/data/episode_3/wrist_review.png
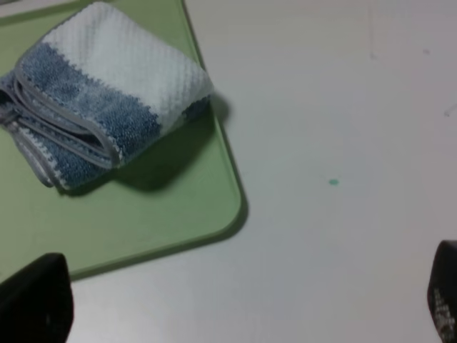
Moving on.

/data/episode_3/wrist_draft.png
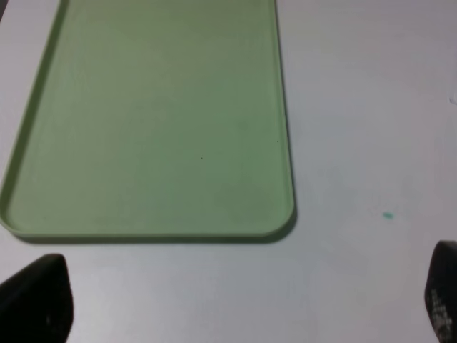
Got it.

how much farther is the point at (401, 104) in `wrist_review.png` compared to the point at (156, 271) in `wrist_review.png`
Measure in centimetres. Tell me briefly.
by 6.8 centimeters

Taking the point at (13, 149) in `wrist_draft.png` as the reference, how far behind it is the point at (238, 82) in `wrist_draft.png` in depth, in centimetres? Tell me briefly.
Approximately 7.2 centimeters.

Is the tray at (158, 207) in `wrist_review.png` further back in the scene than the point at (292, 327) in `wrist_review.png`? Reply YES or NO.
YES

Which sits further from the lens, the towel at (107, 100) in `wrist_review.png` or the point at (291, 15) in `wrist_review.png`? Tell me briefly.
The farther one is the point at (291, 15) in `wrist_review.png`.

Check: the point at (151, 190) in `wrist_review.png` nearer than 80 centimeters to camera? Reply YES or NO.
YES

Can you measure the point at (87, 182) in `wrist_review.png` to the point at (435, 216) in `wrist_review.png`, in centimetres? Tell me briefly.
Roughly 30.1 centimeters.

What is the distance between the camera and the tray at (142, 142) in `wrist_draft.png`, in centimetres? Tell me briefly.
Somewhere near 41.6 centimeters.

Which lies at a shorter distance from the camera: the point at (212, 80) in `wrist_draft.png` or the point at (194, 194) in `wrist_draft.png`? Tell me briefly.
I'd say the point at (194, 194) in `wrist_draft.png`.

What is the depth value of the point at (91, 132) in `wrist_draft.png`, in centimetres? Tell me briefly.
Close to 42.0 centimeters.

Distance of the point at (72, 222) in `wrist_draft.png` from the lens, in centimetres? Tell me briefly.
It's 36.7 centimeters away.

